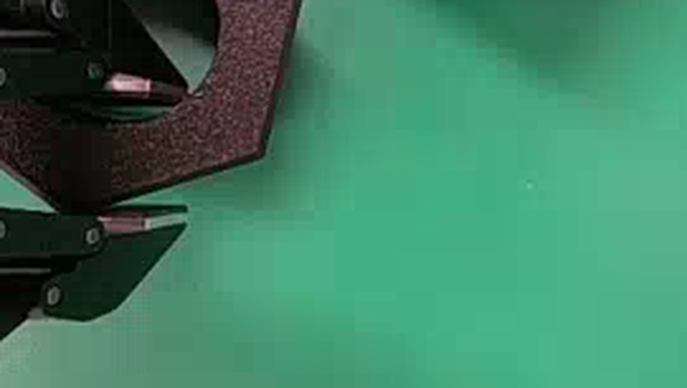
* **depth reading for the nut at (x=254, y=36) (cm):** 14
* **depth reading for the spot at (x=188, y=29) (cm):** 20
* **depth reading for the spot at (x=224, y=206) (cm):** 21
* **depth reading for the spot at (x=249, y=265) (cm):** 21
